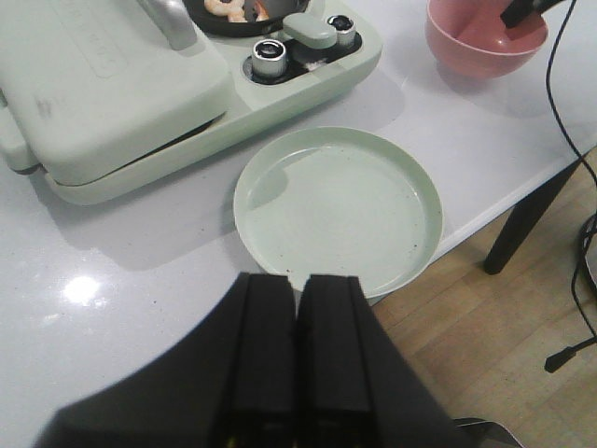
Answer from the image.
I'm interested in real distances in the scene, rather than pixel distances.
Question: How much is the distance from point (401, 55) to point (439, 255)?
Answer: approx 0.274 metres

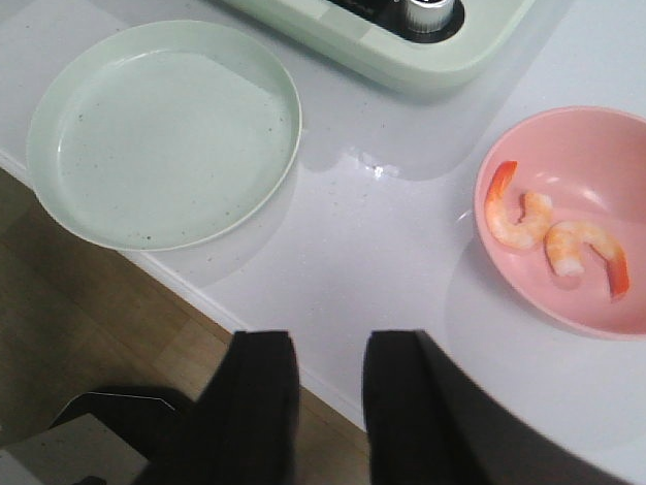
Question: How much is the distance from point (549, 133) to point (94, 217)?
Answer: approx 0.291 metres

